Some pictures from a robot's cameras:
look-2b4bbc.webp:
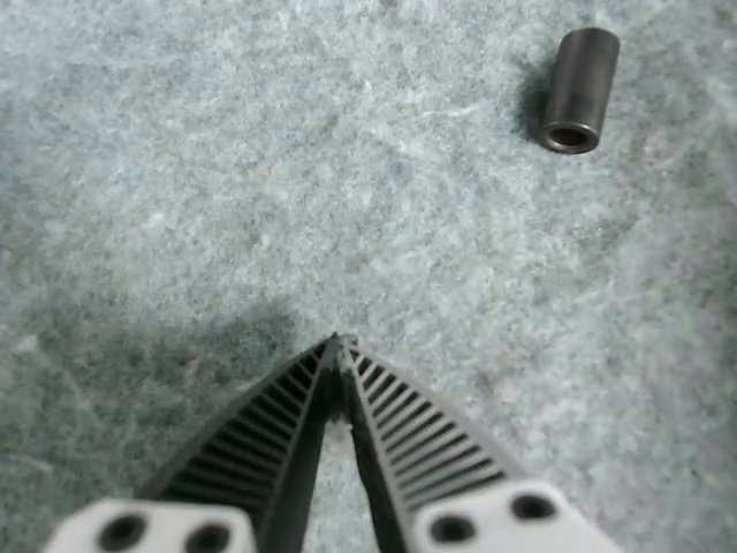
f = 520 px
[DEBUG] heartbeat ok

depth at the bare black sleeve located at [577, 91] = 151 mm
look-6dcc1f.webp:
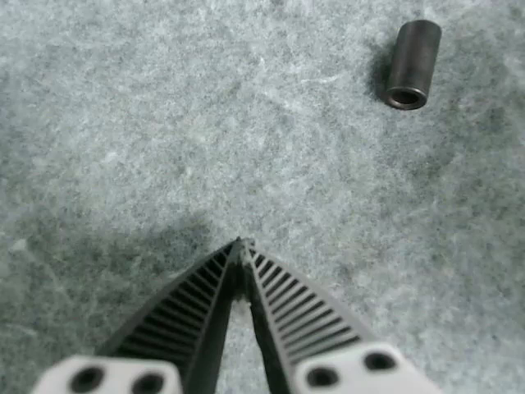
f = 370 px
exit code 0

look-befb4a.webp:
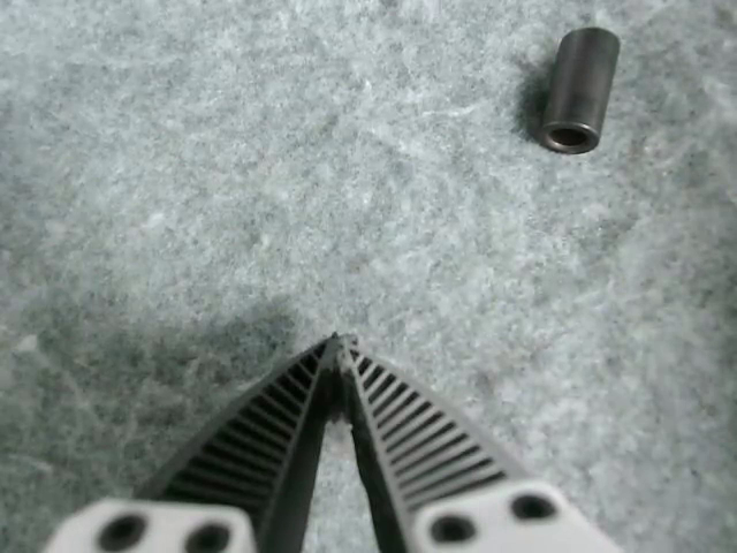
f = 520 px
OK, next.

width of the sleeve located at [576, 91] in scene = 17 mm
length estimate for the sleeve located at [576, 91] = 38 mm
